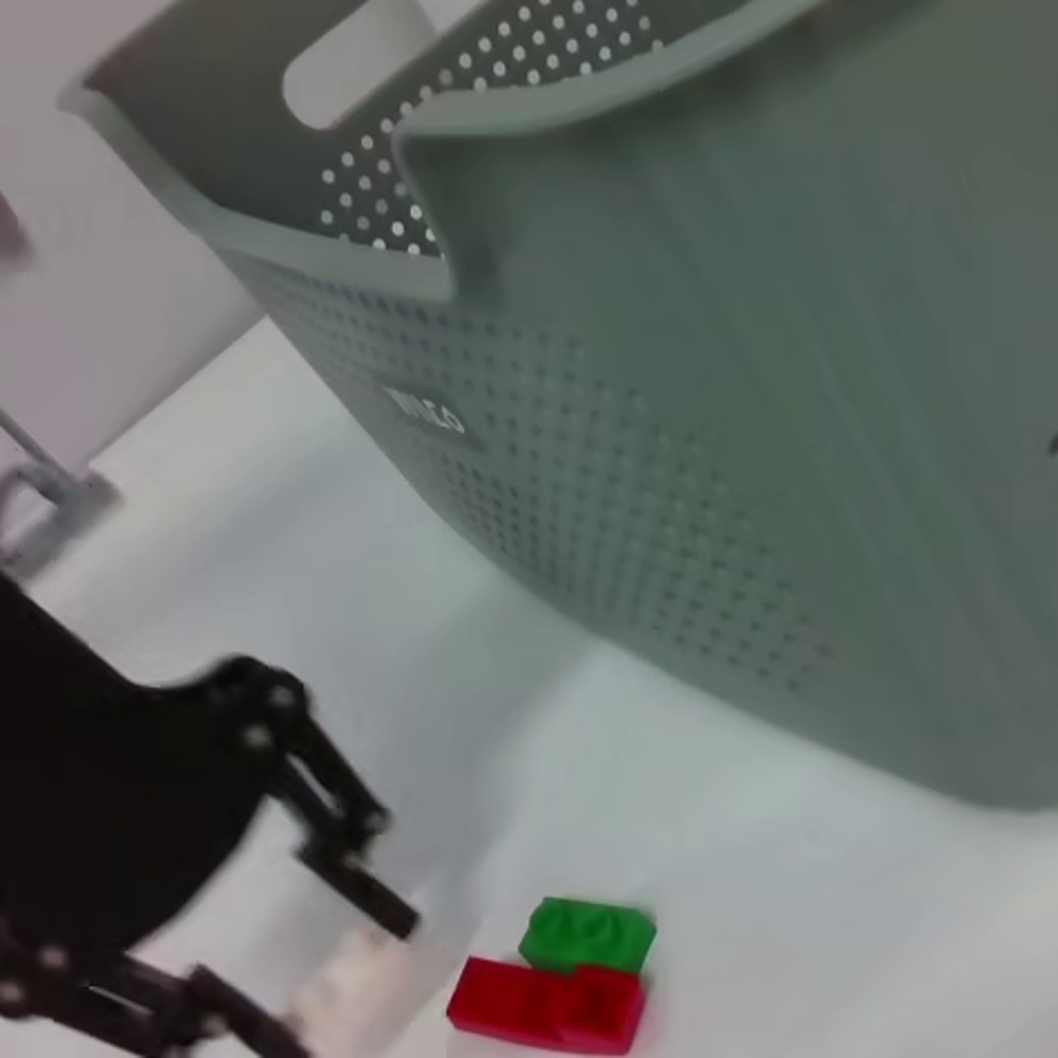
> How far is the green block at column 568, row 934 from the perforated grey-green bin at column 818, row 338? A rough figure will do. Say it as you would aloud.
Nineteen centimetres
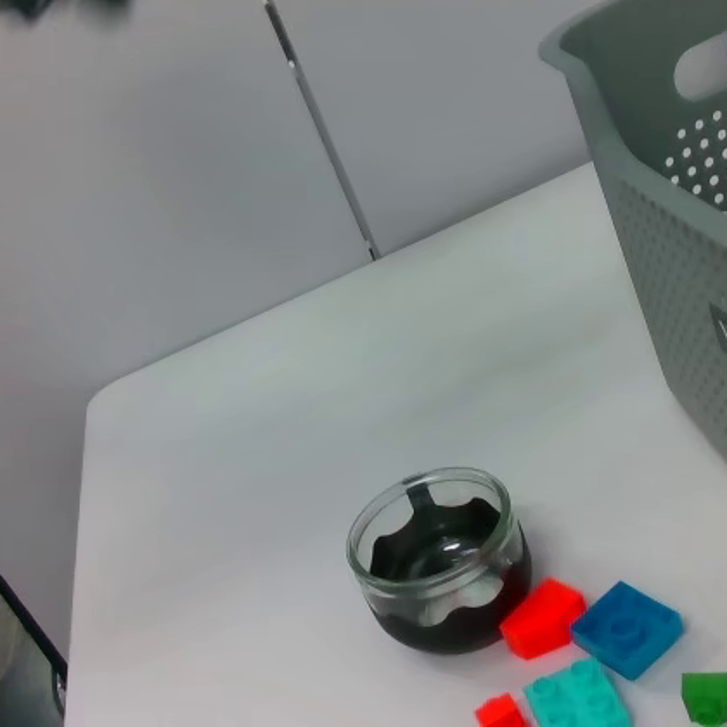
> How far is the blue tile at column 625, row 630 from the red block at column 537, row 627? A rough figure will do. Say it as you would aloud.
Three centimetres
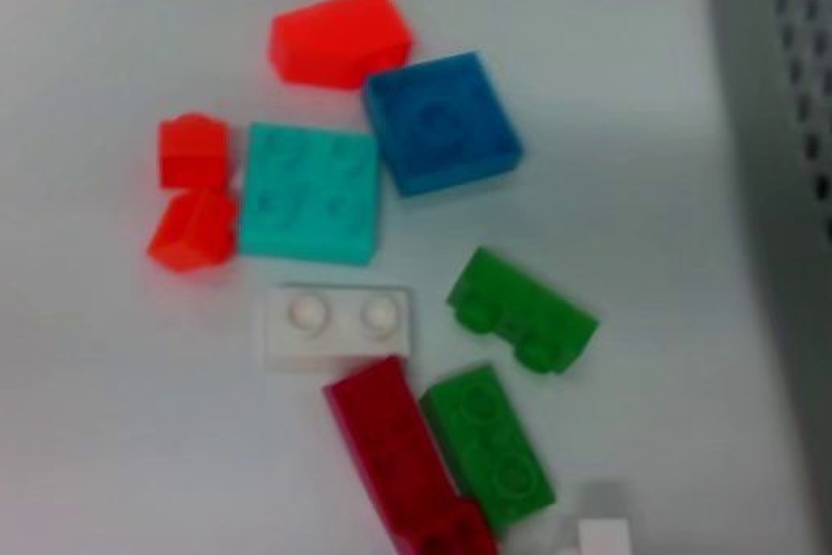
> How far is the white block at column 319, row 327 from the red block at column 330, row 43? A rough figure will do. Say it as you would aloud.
Seven centimetres
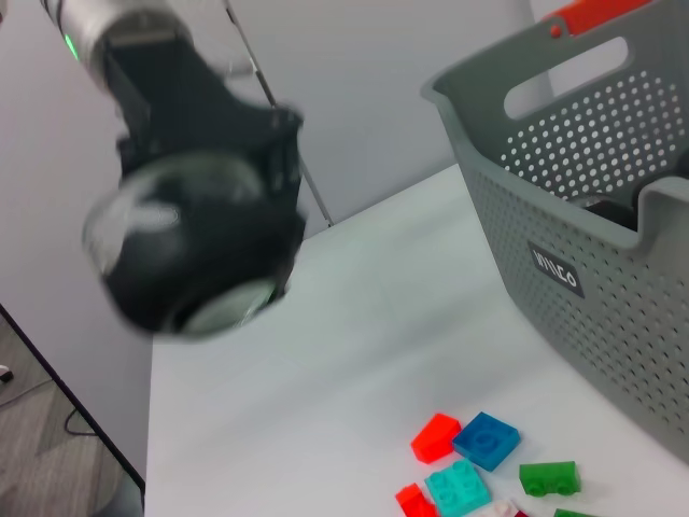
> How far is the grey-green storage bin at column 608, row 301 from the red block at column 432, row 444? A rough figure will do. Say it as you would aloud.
Sixteen centimetres
